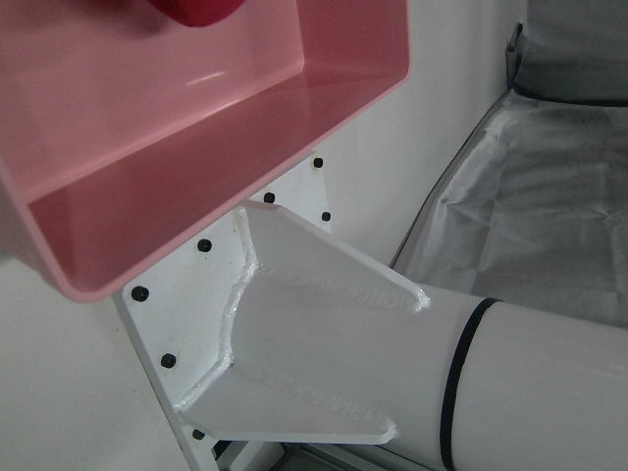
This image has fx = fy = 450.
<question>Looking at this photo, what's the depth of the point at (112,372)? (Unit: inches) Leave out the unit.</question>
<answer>12.0</answer>
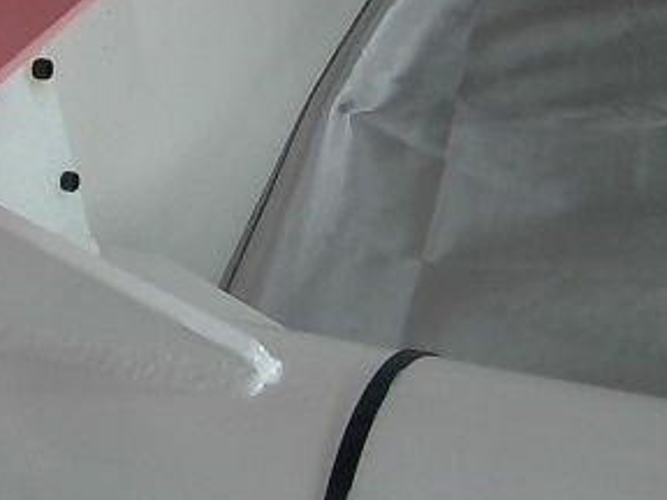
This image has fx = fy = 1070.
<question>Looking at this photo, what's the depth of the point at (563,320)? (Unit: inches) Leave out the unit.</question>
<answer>29.1</answer>
